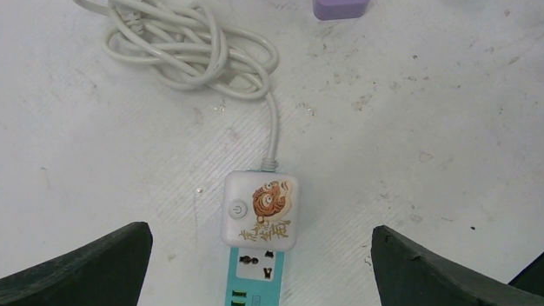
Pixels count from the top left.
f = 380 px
Should I tell a person facing the camera to turn to their right from the purple power strip at (340, 2) to find the blue power strip at (252, 294)? Format: JSON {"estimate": "yes"}
Viewing this photo the right way up, on which side of the purple power strip at (340, 2) does the blue power strip at (252, 294) appear: right or left? Format: JSON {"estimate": "left"}
Cutting away the image from the top down, is the blue power strip at (252, 294) gone before the purple power strip at (340, 2)? Format: JSON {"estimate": "no"}
